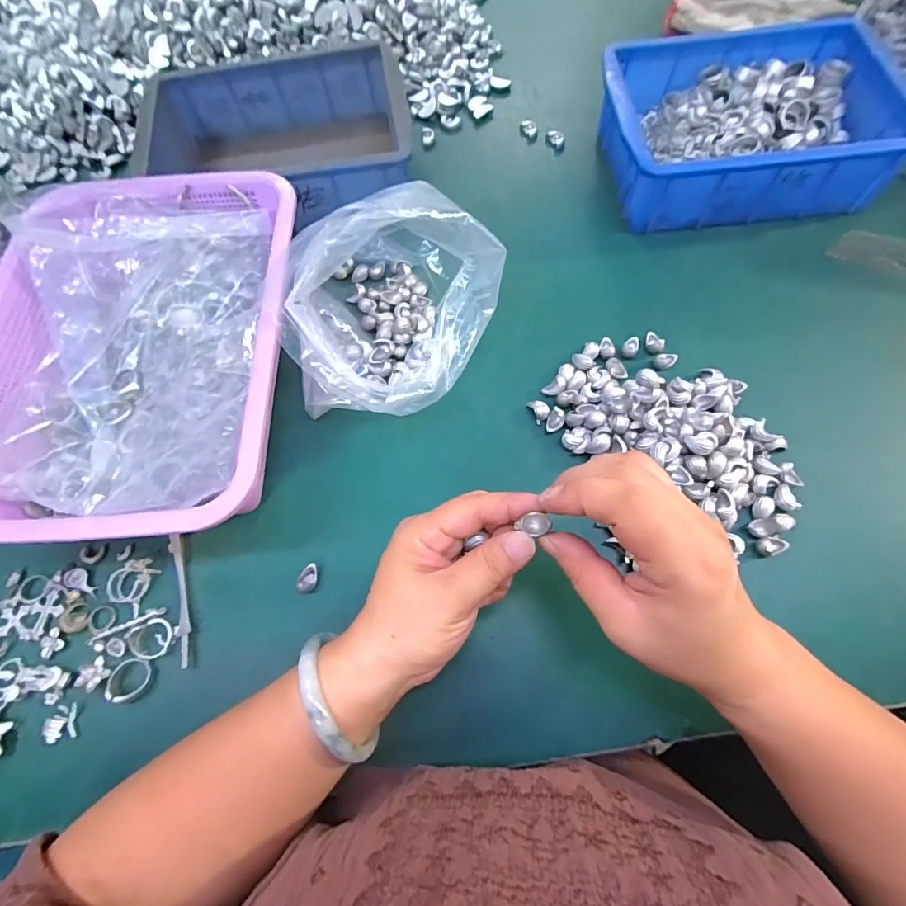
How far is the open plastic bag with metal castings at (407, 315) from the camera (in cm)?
35.4
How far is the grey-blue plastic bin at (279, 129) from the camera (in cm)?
46.6
